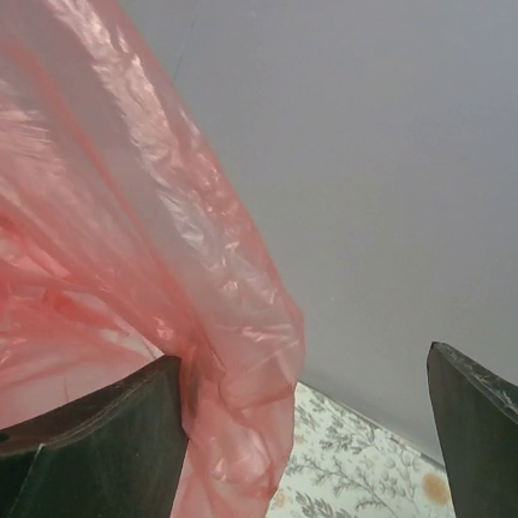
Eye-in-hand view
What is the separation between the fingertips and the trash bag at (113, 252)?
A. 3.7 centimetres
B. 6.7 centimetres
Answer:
B
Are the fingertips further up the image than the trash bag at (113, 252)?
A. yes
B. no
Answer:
B
